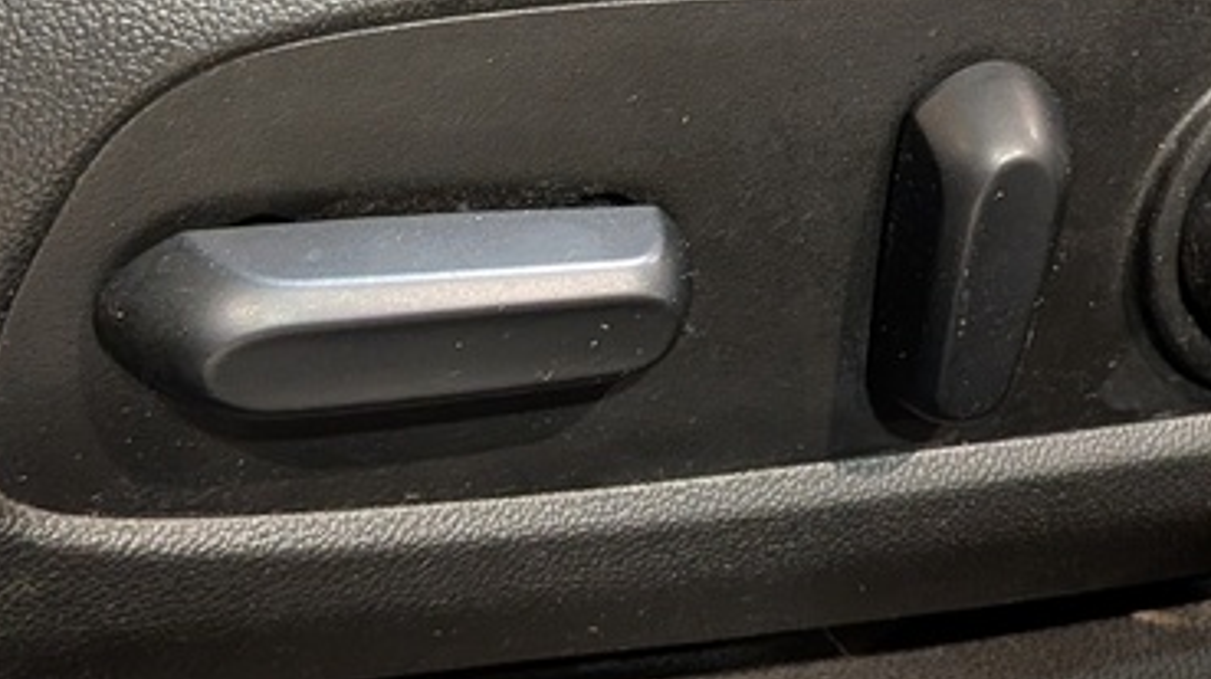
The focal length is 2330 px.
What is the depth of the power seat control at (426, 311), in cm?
30.1
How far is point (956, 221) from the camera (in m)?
0.32
